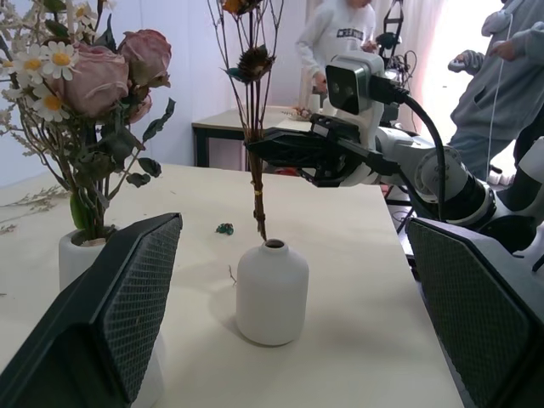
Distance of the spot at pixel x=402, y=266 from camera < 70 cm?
yep
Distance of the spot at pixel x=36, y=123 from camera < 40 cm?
yep
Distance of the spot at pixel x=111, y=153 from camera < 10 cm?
nope
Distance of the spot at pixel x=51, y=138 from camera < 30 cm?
yep
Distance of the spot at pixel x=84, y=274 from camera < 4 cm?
nope
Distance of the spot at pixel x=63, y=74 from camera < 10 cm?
nope
